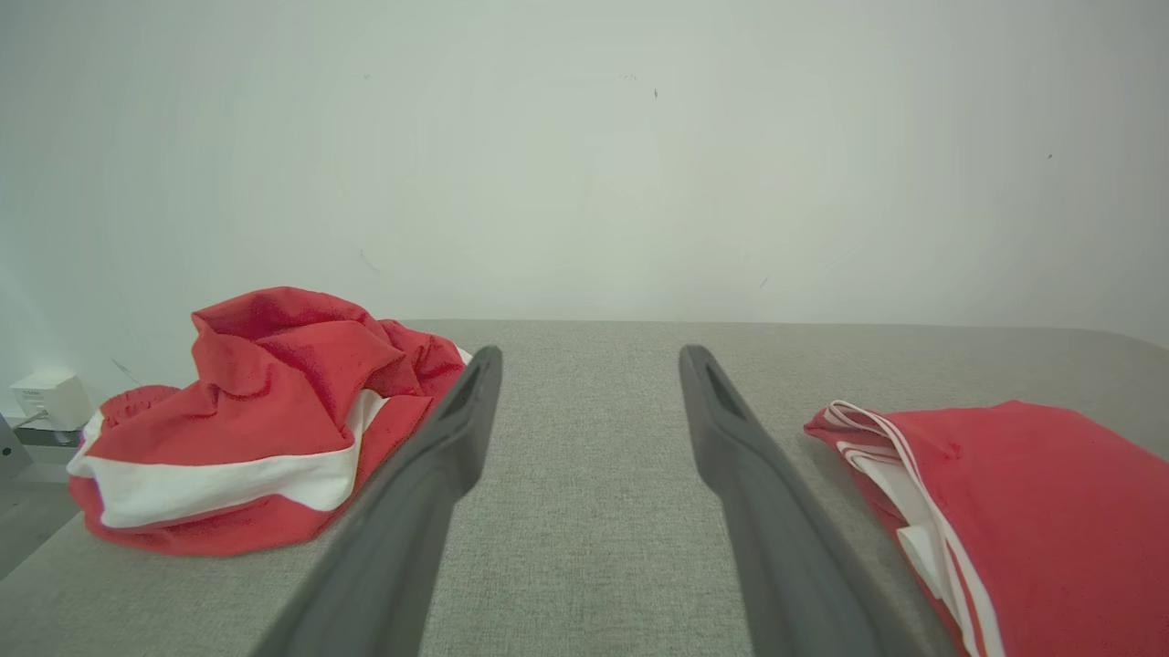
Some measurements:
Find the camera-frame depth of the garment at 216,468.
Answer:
21.0 cm
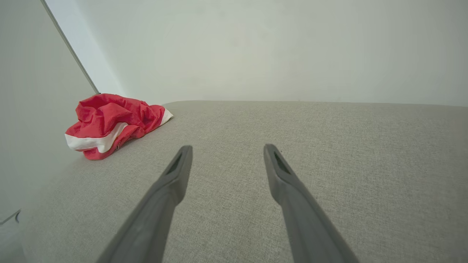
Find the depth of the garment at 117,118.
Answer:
38.4 cm
